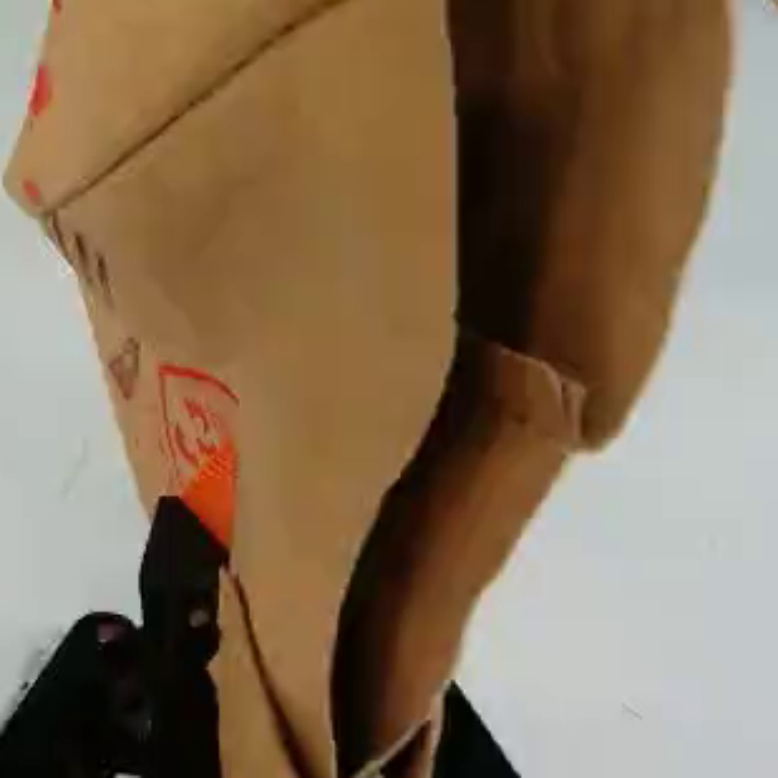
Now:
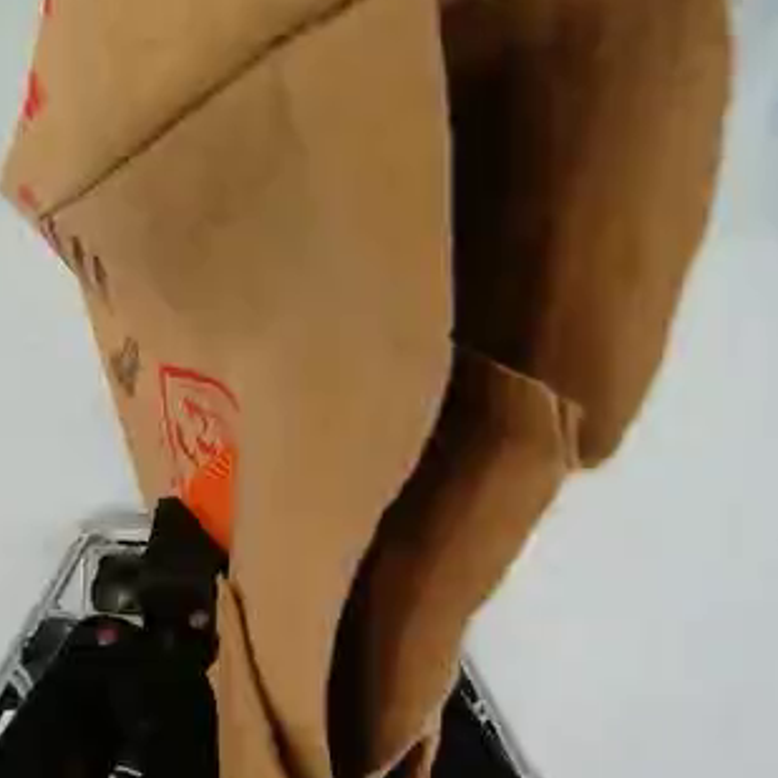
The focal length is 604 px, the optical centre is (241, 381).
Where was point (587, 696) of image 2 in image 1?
out of view
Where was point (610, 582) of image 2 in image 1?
[704, 732]
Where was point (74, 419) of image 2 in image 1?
[30, 514]
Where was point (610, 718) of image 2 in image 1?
out of view
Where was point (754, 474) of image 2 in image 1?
out of view
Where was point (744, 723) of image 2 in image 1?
out of view
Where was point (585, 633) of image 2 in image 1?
out of view
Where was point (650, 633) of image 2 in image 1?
out of view
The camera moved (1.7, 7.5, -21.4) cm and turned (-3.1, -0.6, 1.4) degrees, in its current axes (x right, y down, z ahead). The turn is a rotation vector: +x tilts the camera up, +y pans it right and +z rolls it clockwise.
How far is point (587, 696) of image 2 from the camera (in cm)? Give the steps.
In image 1: out of view, so can't triangulate
Depth by eye ≈ 112.9 cm
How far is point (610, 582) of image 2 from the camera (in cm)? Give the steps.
In image 1: (704, 732)
Lens distortion: too large to triangulate
Depth by eye ≈ 107.7 cm
